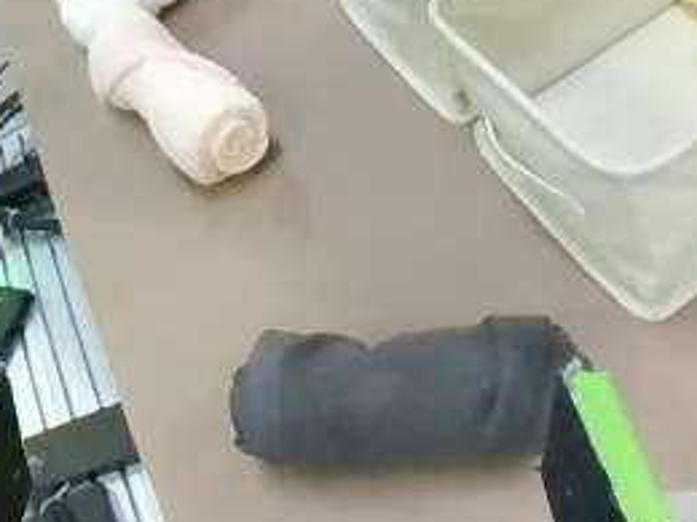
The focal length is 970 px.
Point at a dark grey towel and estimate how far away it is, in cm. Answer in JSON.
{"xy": [451, 392], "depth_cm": 51.1}
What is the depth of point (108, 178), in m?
0.849
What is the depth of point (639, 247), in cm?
52.1
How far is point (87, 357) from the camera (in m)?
0.916
